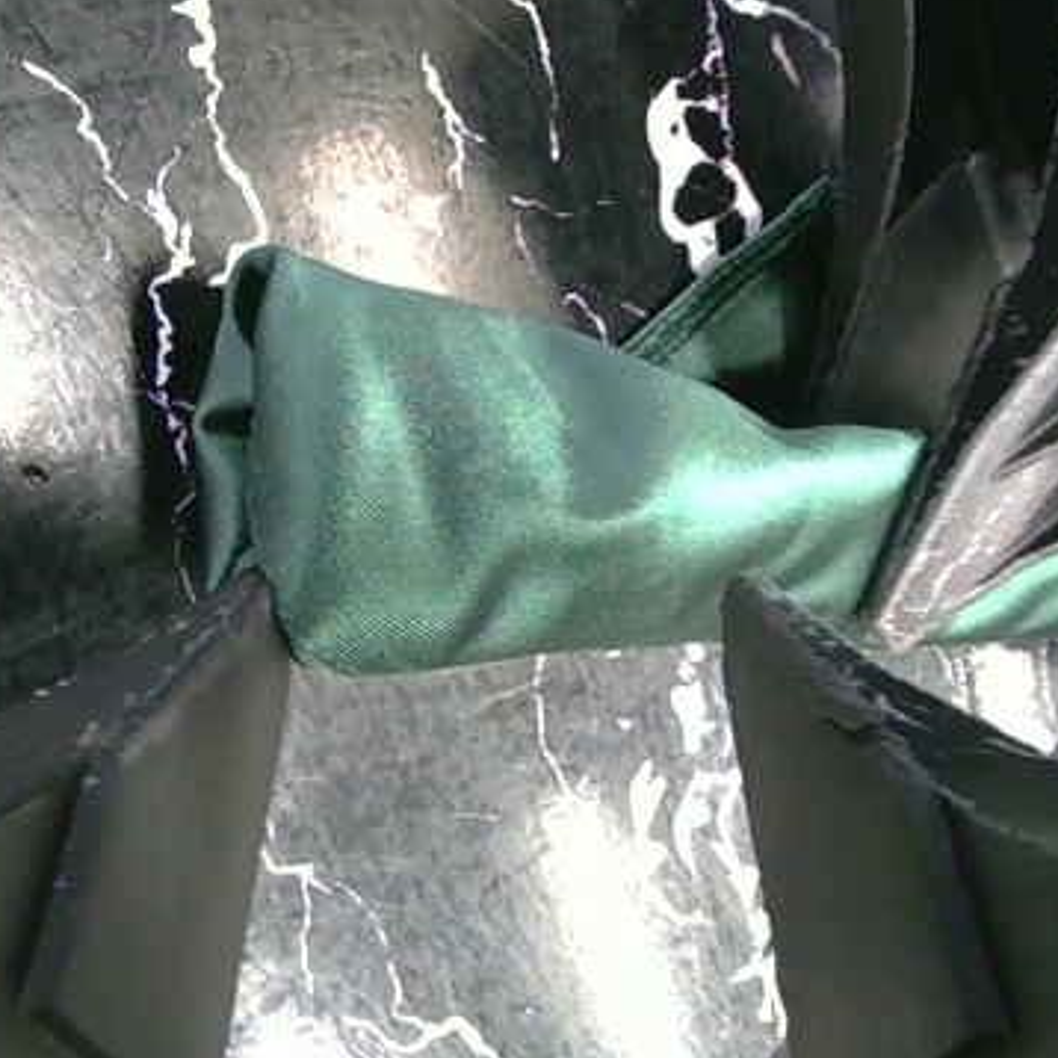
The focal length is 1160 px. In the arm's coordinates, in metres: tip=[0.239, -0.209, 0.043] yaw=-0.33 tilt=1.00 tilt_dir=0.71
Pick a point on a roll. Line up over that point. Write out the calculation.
Roll: pixel (527, 477)
Spot straight below the gripper: (513, 608)
Offset right in the image ~ -0.001 m
Offset up in the image ~ 0.018 m
Image right, in the arm's axes = (cos(yaw), sin(yaw)) = (cos(-0.33), sin(-0.33)) = (0.946, -0.324)
Image up, in the arm's axes = (-sin(yaw), cos(yaw)) = (0.324, 0.946)
Move = offset right * image right + offset up * image up = -0.001 * (0.946, -0.324) + 0.018 * (0.324, 0.946) = (0.005, 0.017) m
New position = tip + move = (0.239, -0.209) + (0.005, 0.017) = (0.244, -0.192) m
Distance to move = sqrt(0.005**2 + 0.017**2) = 0.018 m
Lined up to begin with (within 0.02 m)? 0.018 < 0.02, so yes
